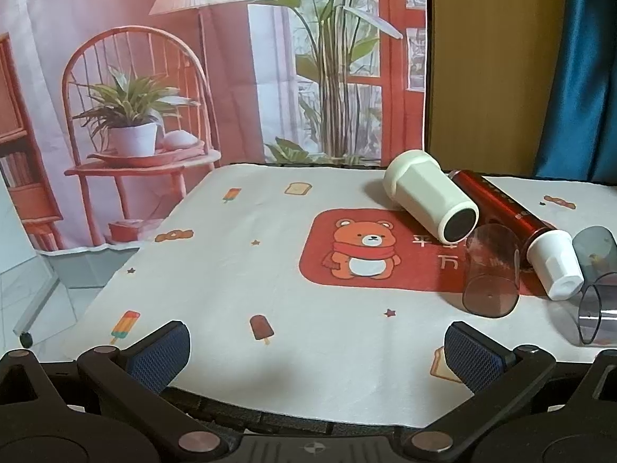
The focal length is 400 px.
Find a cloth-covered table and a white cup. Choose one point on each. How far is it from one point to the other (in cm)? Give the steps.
Cloth-covered table: pixel (269, 275), depth: about 48.7 cm
White cup: pixel (431, 198), depth: about 50.4 cm
Gap across the image: about 23.0 cm
Depth gap = 50.4 - 48.7 = 1.7 cm
Distance = sqrt(gap across the image^2 + depth gap^2) = sqrt(23.0^2 + 1.7^2) = 23.1 cm
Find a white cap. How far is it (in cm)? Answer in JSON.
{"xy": [556, 265], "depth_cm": 39.8}
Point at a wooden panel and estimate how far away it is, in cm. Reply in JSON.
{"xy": [492, 32], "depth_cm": 65.0}
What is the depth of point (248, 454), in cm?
5.6
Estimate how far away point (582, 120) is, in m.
0.584
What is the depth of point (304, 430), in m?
0.311
